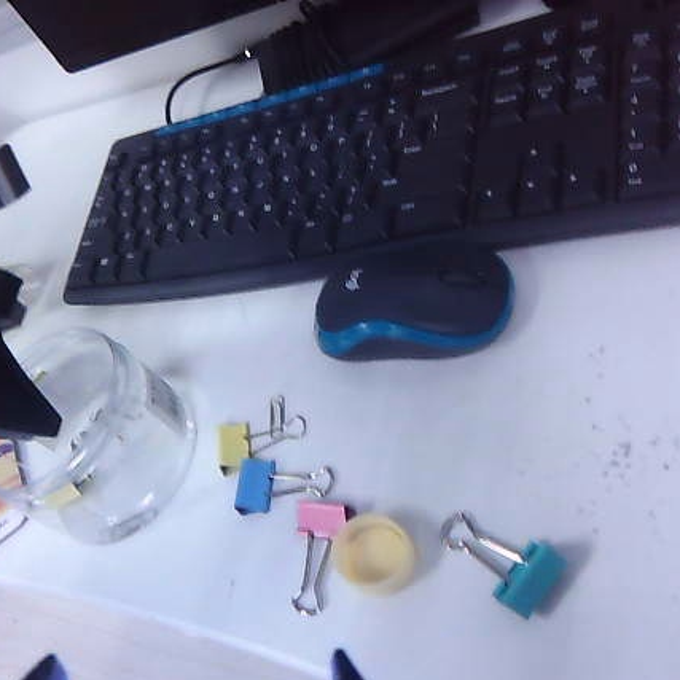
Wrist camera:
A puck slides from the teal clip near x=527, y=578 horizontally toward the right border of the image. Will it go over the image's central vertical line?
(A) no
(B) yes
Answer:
(A) no
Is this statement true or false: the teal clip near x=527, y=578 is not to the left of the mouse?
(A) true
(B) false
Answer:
(A) true
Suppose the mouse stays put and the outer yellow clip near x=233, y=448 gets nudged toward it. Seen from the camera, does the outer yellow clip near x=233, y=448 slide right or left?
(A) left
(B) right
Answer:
(B) right
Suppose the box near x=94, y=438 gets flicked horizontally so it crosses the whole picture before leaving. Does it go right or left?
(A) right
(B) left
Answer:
(A) right
